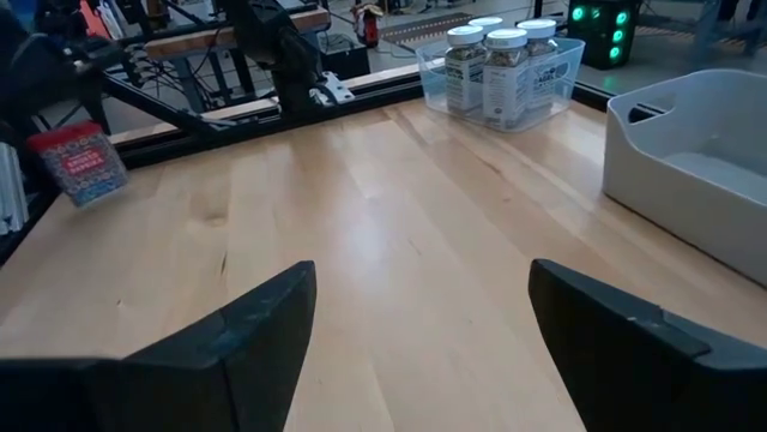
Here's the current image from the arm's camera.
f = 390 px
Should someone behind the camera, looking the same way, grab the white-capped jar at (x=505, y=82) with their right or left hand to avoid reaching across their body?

right

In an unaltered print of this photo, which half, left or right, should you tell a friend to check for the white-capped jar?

right

